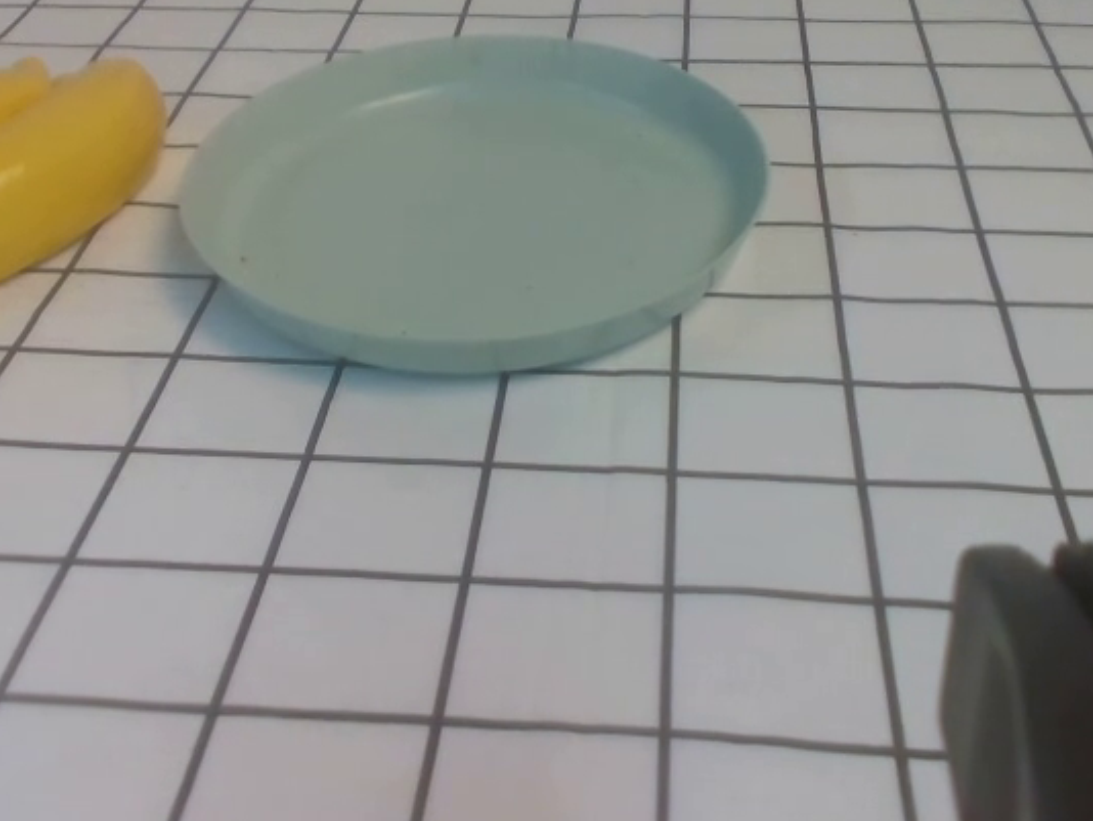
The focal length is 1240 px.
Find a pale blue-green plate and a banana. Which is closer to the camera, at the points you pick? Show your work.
Pale blue-green plate: at (467, 205), depth ~ 42.4 cm
Banana: at (21, 189), depth ~ 38.4 cm
Depths: 38.4 < 42.4
Closer: banana
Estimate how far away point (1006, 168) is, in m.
0.445
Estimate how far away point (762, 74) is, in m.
0.502
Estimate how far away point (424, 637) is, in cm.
29.1
